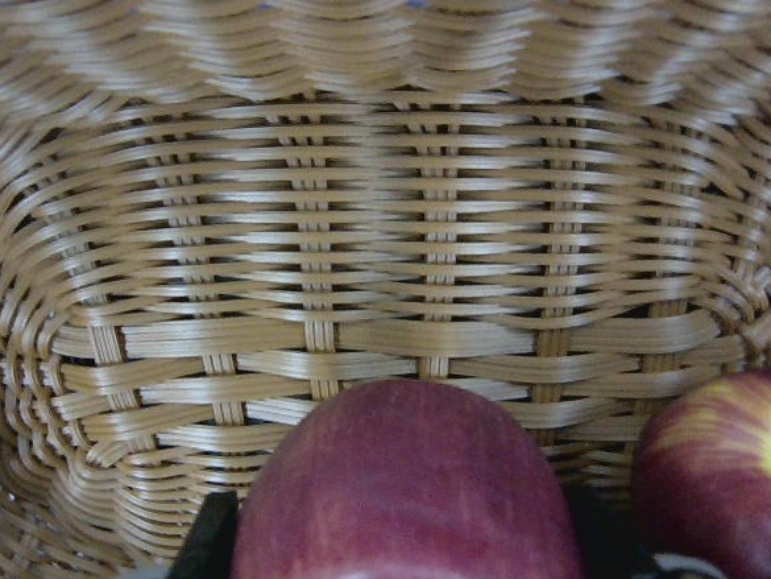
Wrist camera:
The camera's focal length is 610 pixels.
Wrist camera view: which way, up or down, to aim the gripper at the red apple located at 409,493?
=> up
